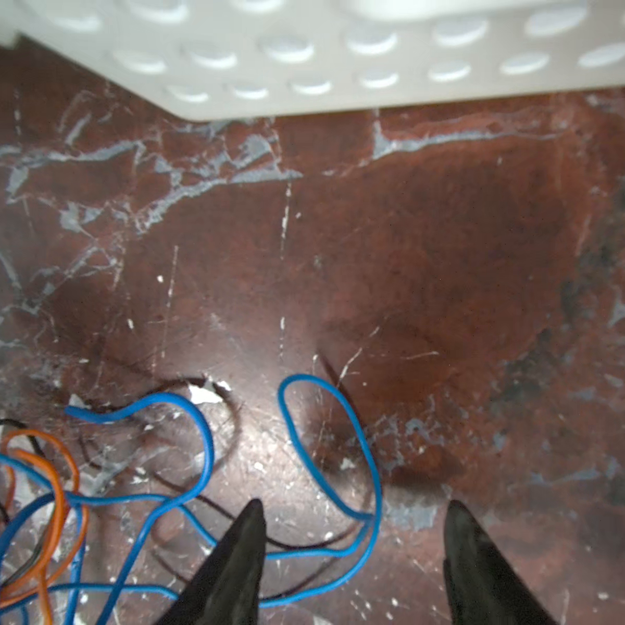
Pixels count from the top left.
Quick one: gripper-relative move to the white perforated plastic basket @ (219, 59), all three components? Reply in plain English. -> The end effector reaches the white perforated plastic basket @ (219, 59) with its fingertips after moving 2.4 cm left, 9.8 cm up and 1.8 cm forward.
